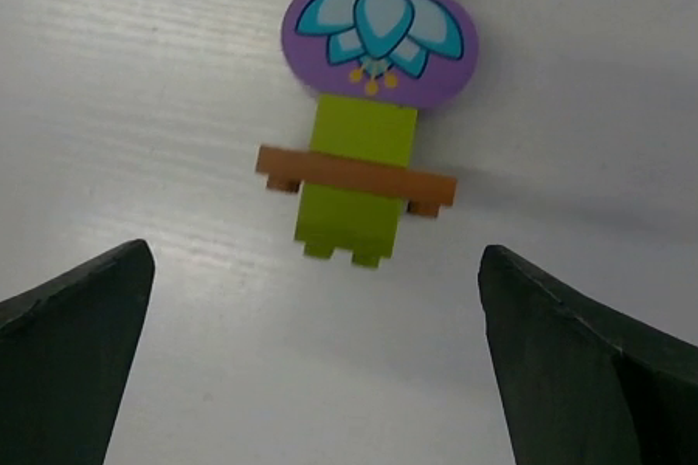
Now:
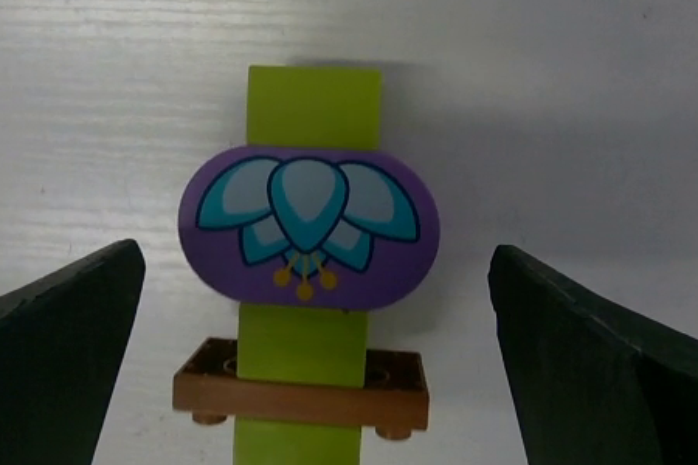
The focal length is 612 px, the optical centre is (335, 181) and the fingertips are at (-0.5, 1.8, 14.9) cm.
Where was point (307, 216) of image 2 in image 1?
[380, 32]
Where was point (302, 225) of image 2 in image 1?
[375, 39]
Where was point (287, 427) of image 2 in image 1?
[343, 192]
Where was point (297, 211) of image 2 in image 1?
[373, 28]
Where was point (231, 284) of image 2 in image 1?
[316, 78]
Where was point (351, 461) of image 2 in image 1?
[390, 224]
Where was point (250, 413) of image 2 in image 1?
[315, 179]
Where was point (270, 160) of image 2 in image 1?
out of view
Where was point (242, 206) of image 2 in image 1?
[332, 20]
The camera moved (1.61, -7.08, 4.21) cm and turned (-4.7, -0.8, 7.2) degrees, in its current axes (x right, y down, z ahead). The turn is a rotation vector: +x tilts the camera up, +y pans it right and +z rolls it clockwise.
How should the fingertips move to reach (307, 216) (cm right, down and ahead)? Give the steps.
In image 1: (380, 32)
Lens distortion: small
Without the rotation = (380, 32) rotated by (4.7, 0.8, -7.2) degrees = (367, -28)
Disparity in y = -28 - 216 = -244 px
Pixels from centre = -28 - 181 = -209 px
Depth = (focal length × move down - pixels from centre × move ahead) / disparity = (612 × (-7.08) - (-209) × 4.21) / (-244) = (-4332.96 - (-879.89)) / (-244) = -3453.07 / (-244) = 14.2 cm
Right of the camera = (x - centre x) × depth / focal length = (307 - 335) × 14.2 / 612 = -0.6 cm
Down from the camera = (y - centre y) × depth / focal length = (216 - 181) × 14.2 / 612 = 0.8 cm
Offset = (right, down, depth) - fingertips = (-0.6, 0.8, 14.2) - (-0.5, 1.8, 14.9) = (-0.1, -1.0, -0.7) cm
Between the fingers? maybe
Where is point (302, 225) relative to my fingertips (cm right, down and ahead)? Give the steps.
In image 1: (375, 39)
Lens distortion: small
Without the rotation = (375, 39) rotated by (4.7, 0.8, -7.2) degrees = (363, -20)
Disparity in y = -20 - 225 = -245 px
Pixels from centre = -20 - 181 = -201 px
Depth = (focal length × move down - pixels from centre × move ahead) / disparity = (612 × (-7.08) - (-201) × 4.21) / (-245) = (-4332.96 - (-846.21)) / (-245) = -3486.75 / (-245) = 14.2 cm
Right of the camera = (x - centre x) × depth / focal length = (302 - 335) × 14.2 / 612 = -0.8 cm
Down from the camera = (y - centre y) × depth / focal length = (225 - 181) × 14.2 / 612 = 1.0 cm
Offset = (right, down, depth) - fingertips = (-0.8, 1.0, 14.2) - (-0.5, 1.8, 14.9) = (-0.3, -0.8, -0.7) cm
Between the fingers? maybe
